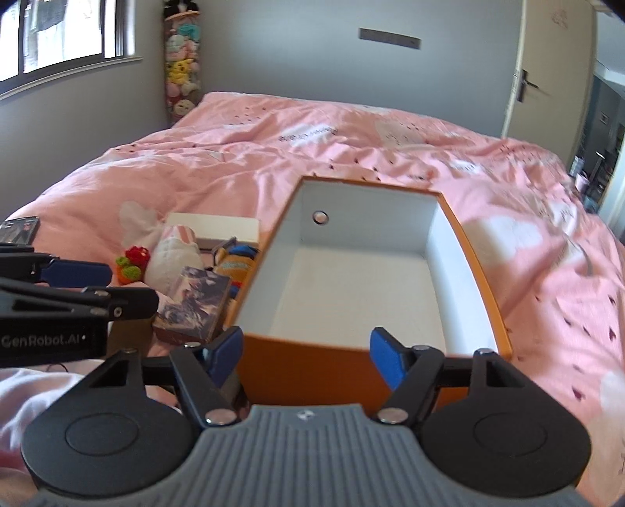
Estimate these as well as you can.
Note to self: check how much farther the spot at pixel (519, 286) is from the camera than the spot at pixel (292, 357). Use a full sentence. The depth of the spot at pixel (519, 286) exceeds that of the spot at pixel (292, 357) by 10.7 cm.
Is the spot at pixel (291, 412) out past 13 cm from the camera? Answer yes or no. No.
How far away does the spot at pixel (370, 199) sit from the point where this was shot? Use a full sentence. The depth of the spot at pixel (370, 199) is 42.3 cm.
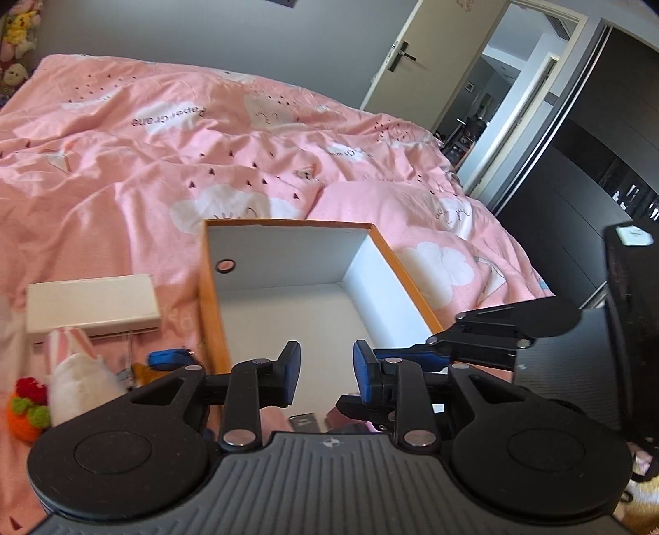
Note to self: check how much farther the spot at pixel (147, 153) is from the camera than the spot at pixel (474, 327). Use a full sentence. The depth of the spot at pixel (147, 153) exceeds that of the spot at pixel (474, 327) by 16.4 cm.
Is the spot at pixel (234, 66) out past 250 cm from the camera? Answer yes or no. No.
How far away does the spot at pixel (411, 488) sit from the point where this was shot? Use a full sentence. The depth of the spot at pixel (411, 488) is 4.8 cm.
